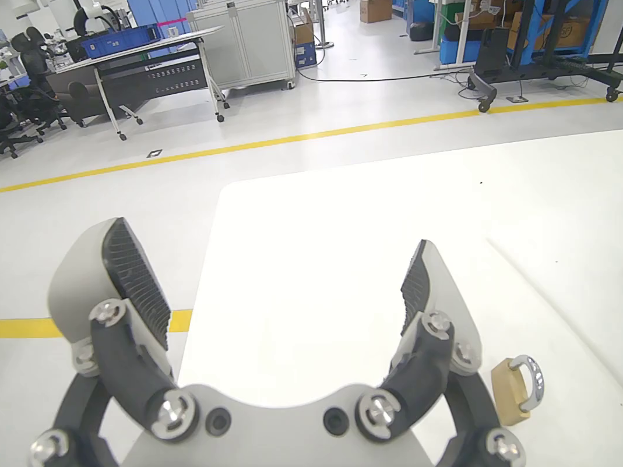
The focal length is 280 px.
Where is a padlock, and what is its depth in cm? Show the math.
Pixel: (513, 403)
Edges: (512, 359), (525, 418)
Span in the image = √((525 - 512)² + (418 - 359)²) = 60 px
Real span ≈ 4.3 cm
Depth = focal length · real span / span in the image = 280 · 4.3 / 60 = 20.1 cm
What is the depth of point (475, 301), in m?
0.289
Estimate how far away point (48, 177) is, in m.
2.484
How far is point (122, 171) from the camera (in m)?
2.270
